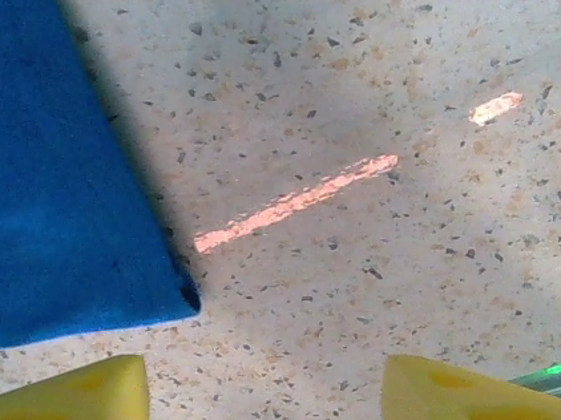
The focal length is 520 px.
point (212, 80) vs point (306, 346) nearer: point (212, 80)
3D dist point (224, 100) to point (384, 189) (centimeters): 4.8
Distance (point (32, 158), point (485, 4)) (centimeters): 11.8
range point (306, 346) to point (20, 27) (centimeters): 12.1
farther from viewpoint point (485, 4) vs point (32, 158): point (32, 158)
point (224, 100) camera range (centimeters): 12.7
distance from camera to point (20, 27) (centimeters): 11.9
